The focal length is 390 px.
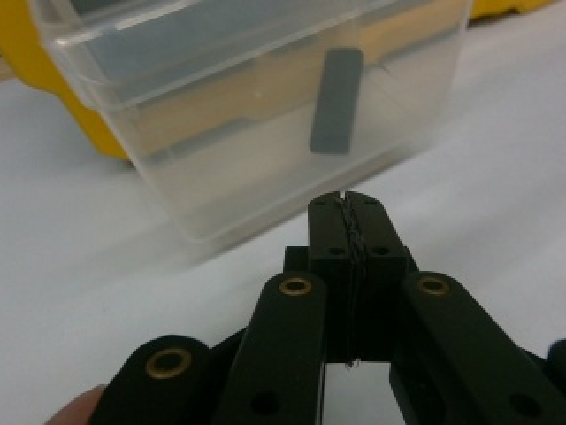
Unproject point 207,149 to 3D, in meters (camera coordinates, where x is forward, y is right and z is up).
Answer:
(0.113, -0.022, 0.018)

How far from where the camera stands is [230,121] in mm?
108

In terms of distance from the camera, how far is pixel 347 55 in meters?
0.111

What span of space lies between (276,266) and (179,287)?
0.039 m

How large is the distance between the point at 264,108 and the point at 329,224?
4.2 cm

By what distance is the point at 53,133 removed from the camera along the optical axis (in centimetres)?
23.0

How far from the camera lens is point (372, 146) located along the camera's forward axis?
0.504ft

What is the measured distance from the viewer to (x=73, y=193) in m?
0.195

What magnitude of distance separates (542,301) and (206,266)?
0.125 m

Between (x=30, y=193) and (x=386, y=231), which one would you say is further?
(x=30, y=193)

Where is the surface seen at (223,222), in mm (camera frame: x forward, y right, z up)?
(138, -21, -3)

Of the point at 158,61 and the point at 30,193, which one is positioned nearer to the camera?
the point at 158,61

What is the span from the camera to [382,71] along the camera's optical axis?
4.87 inches

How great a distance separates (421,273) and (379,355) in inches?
0.79

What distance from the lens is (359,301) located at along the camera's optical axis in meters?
0.077

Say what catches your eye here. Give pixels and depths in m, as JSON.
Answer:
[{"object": "drawer", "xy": [223, 133], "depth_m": 0.111}]

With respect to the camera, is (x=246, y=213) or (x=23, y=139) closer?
(x=246, y=213)

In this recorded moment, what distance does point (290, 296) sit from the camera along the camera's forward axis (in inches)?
2.71
